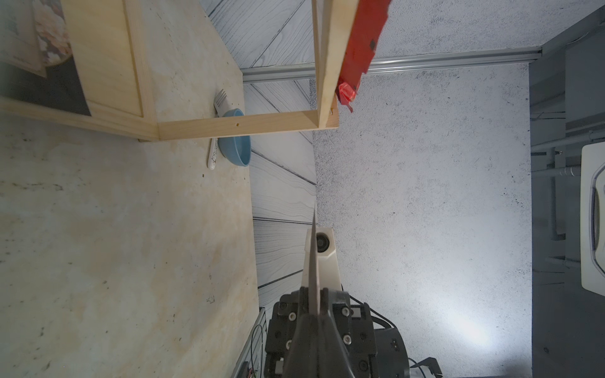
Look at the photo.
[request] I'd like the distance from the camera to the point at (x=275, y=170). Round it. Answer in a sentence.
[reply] Measured from the camera, the point at (x=275, y=170) is 0.70 m away.
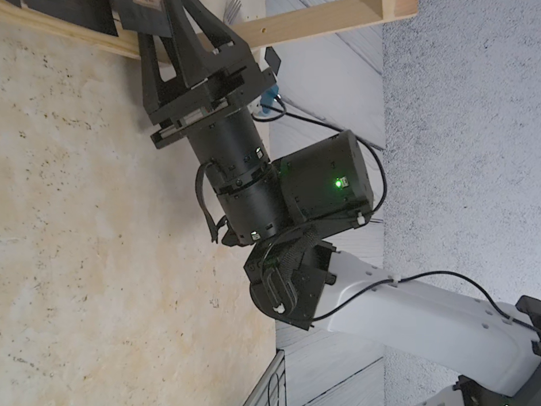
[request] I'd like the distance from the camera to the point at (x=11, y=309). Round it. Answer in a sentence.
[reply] Measured from the camera, the point at (x=11, y=309) is 0.21 m away.
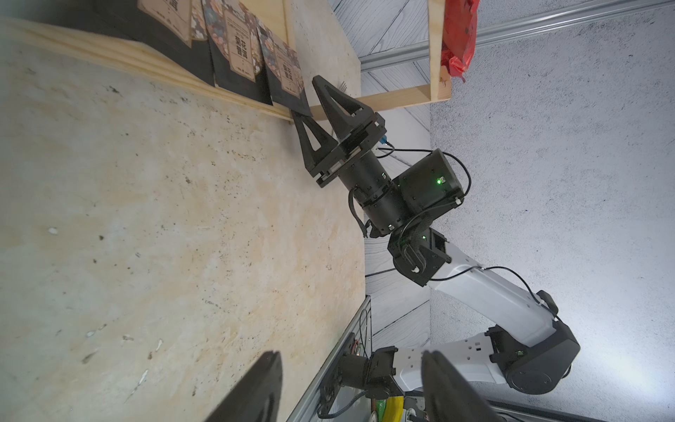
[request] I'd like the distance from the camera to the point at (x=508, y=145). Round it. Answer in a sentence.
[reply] Measured from the camera, the point at (x=508, y=145) is 0.66 m away.
